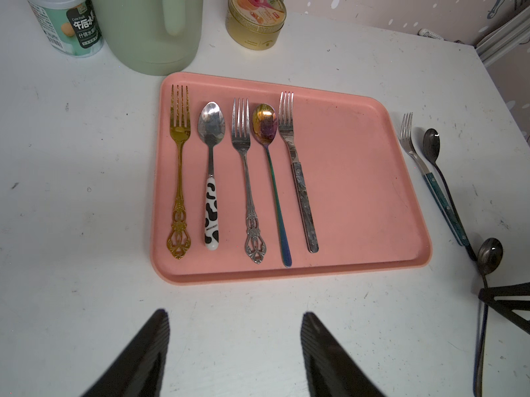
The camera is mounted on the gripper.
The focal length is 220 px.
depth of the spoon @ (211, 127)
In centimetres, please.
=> 29.9 cm.
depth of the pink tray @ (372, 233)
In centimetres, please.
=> 31.5 cm.
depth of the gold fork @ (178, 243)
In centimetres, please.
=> 24.9 cm.
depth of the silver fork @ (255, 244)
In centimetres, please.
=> 27.1 cm.
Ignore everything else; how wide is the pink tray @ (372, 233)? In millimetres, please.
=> 273 mm.
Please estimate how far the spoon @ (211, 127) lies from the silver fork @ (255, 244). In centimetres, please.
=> 15.5 cm.
